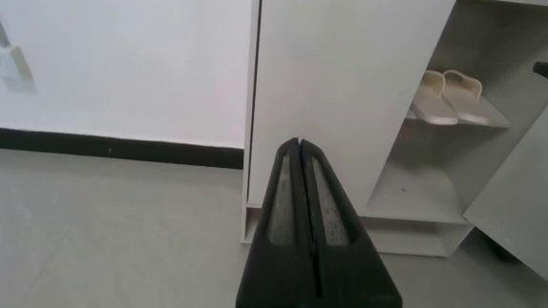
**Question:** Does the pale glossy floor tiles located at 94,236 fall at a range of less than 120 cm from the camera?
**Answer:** yes

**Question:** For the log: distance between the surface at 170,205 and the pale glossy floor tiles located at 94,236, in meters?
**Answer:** 0.161 m

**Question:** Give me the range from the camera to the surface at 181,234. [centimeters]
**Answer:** 65.7 cm

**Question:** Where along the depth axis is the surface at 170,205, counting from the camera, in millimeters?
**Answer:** 706 mm

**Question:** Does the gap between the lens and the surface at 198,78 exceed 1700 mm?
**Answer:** no

